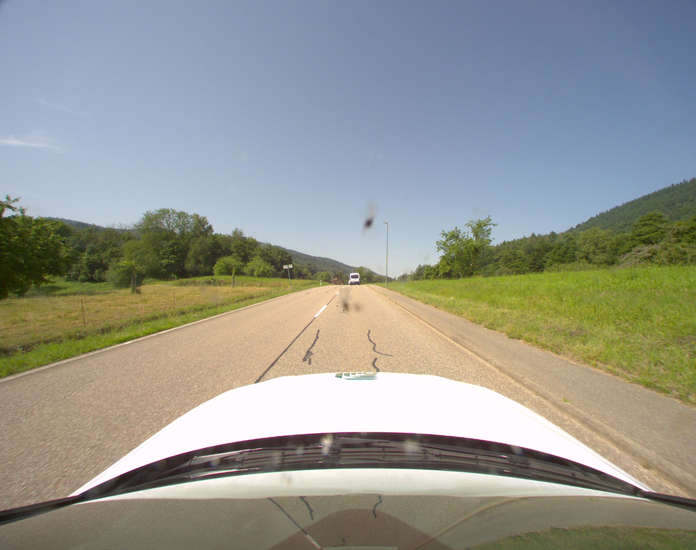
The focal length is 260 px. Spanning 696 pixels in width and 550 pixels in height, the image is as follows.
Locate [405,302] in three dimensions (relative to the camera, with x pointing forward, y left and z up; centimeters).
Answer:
(1403, -282, -154)

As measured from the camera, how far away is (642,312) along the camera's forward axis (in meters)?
4.77

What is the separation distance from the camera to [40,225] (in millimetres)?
18566

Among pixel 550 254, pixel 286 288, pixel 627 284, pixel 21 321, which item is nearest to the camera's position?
pixel 627 284

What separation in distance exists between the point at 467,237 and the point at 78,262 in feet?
104

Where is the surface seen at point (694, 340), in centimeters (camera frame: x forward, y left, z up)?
(369, -484, -93)

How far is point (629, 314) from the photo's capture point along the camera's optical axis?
5.00 meters

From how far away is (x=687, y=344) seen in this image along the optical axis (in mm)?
3685

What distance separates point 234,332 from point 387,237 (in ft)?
81.8

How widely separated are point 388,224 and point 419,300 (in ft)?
56.1

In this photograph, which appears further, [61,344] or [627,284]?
[627,284]

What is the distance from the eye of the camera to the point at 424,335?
659 centimetres

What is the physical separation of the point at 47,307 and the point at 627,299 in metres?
18.4

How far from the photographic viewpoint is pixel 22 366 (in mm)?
4399

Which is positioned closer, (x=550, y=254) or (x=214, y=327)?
(x=214, y=327)

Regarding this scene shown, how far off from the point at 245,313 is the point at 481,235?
24.0 metres

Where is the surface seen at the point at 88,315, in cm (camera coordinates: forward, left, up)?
(889, 902, -142)

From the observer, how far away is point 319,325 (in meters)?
7.99

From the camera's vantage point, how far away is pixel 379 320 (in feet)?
29.1

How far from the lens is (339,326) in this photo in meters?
7.79

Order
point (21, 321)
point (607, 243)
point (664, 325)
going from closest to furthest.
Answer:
1. point (664, 325)
2. point (21, 321)
3. point (607, 243)

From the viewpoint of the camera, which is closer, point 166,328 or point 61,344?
point 61,344

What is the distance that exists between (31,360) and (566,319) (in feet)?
34.7
